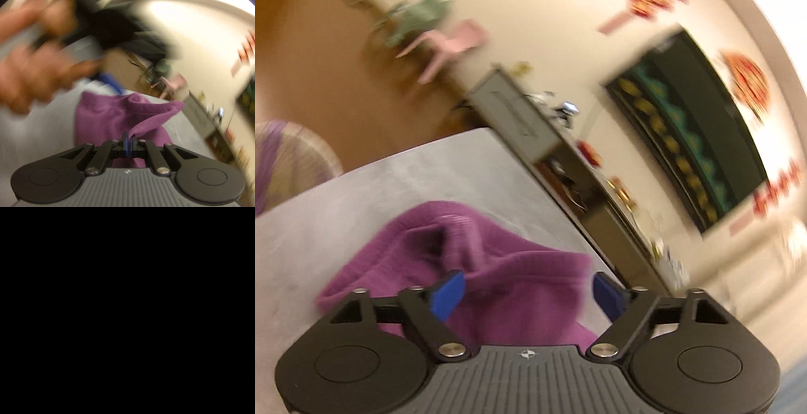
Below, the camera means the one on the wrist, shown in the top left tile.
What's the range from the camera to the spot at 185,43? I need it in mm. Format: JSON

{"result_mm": 1872}

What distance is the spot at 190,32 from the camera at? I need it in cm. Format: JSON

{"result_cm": 177.0}

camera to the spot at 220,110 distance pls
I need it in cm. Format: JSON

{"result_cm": 120.2}

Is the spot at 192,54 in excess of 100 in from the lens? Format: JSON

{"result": false}

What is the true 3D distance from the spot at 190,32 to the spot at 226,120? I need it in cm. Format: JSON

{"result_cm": 180.0}

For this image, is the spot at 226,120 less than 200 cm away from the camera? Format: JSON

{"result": true}

